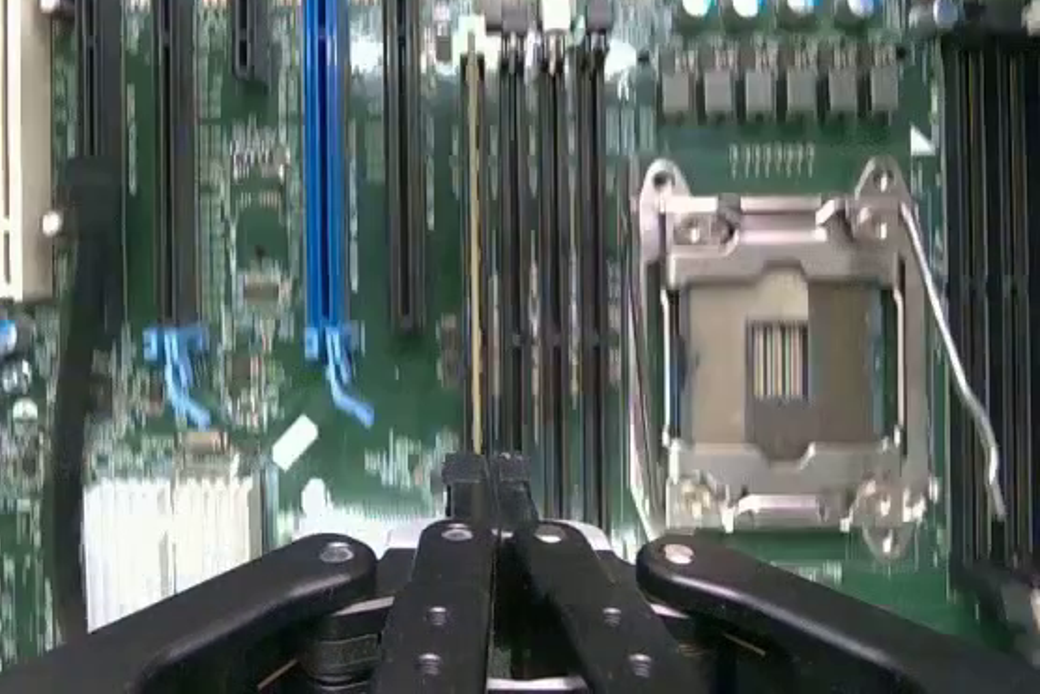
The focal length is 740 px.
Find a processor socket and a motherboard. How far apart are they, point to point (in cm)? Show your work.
Processor socket: pixel (780, 404), depth ≈ 18.9 cm
Motherboard: pixel (348, 159), depth ≈ 19.7 cm
Offset across the image ≈ 12.9 cm
Depth offset = 19.7 - 18.9 = 0.8 cm
Total distance = √(offset across the image² + depth offset²) = √(12.9² + 0.8²) = 12.9 cm
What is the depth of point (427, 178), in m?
0.20
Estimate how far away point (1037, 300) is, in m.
0.19
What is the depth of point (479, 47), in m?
0.19
